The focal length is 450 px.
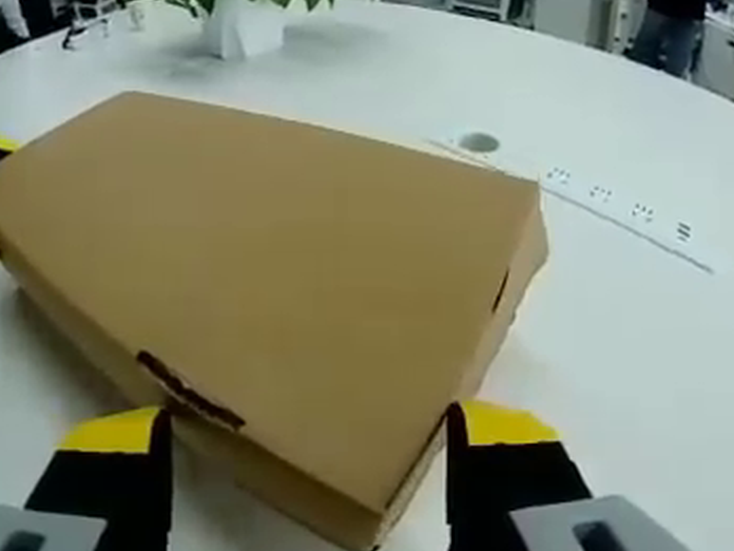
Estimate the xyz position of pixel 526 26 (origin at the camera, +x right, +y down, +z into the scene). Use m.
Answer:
(1.211, -1.718, 2.689)

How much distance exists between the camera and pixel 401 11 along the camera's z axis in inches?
36.00

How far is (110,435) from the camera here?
0.282 ft

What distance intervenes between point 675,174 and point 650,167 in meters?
0.033

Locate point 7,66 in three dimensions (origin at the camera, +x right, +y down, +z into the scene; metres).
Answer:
(-1.010, -0.570, 0.848)

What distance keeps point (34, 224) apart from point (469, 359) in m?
0.184

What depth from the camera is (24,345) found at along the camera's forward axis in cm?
21.6

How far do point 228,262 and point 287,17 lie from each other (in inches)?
36.83

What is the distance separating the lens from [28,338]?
22.1cm

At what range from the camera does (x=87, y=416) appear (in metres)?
0.189

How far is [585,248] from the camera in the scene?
29.4 centimetres

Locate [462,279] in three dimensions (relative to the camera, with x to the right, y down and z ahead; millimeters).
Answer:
(30, 2, 138)

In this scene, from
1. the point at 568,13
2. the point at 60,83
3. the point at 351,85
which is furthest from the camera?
the point at 568,13

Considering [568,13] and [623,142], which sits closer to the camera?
[623,142]

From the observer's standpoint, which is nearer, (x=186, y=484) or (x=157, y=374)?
(x=157, y=374)

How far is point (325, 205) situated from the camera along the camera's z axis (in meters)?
0.163

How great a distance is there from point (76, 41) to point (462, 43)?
0.972 meters

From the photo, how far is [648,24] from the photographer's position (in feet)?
6.127

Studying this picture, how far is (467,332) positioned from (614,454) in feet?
0.442

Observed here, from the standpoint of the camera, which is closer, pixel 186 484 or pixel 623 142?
pixel 186 484

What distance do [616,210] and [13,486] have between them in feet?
1.473

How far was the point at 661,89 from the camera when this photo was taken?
0.580 metres

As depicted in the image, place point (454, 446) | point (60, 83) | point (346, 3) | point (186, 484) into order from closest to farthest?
point (454, 446) → point (186, 484) → point (60, 83) → point (346, 3)
